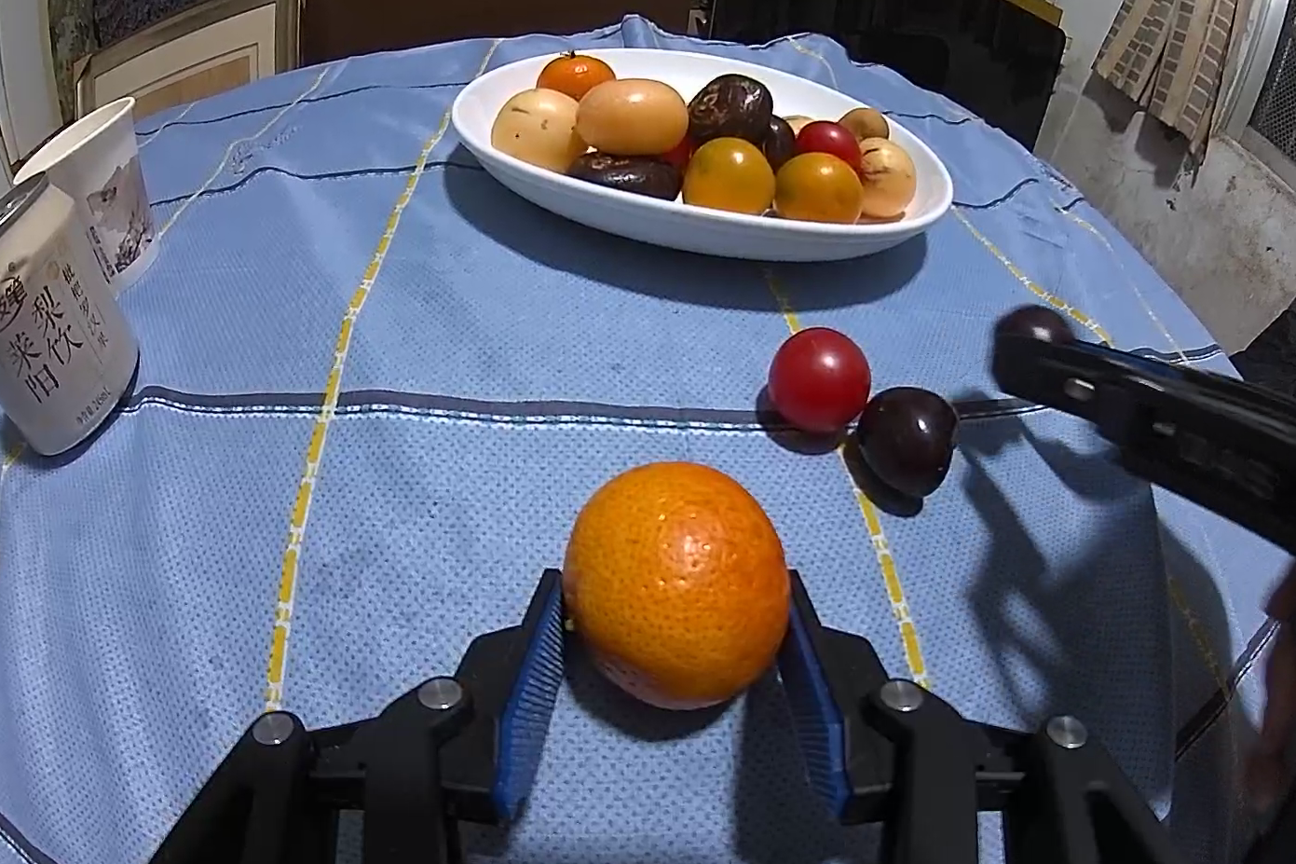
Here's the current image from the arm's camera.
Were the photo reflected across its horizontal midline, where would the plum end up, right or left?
right
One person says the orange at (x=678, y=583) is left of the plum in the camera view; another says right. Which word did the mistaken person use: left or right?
right
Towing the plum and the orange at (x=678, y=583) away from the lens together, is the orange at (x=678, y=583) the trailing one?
yes
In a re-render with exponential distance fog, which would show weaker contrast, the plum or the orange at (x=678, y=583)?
the plum
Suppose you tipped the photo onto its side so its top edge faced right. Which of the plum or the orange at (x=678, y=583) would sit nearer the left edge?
the orange
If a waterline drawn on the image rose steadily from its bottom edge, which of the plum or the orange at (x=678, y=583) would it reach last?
the plum
